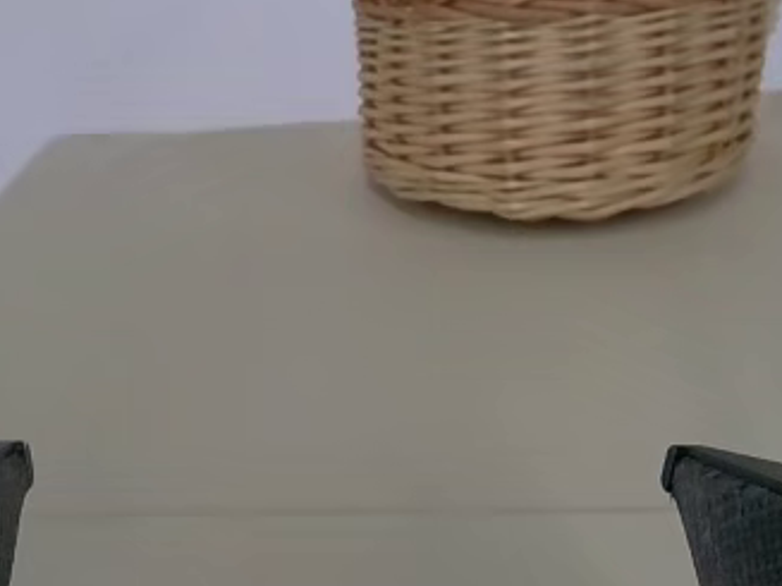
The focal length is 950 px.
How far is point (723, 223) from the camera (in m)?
0.432
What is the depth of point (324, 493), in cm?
30.4
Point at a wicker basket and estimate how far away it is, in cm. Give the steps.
Pixel: (567, 63)
Edges: (355, 25), (773, 25)
Size in the image = 773 - 355 = 418 px
Actual size ≈ 19.0 cm
Depth = focal length * actual size / size in the image = 950 * 19.0 / 418 = 43.2 cm
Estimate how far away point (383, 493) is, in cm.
30.0
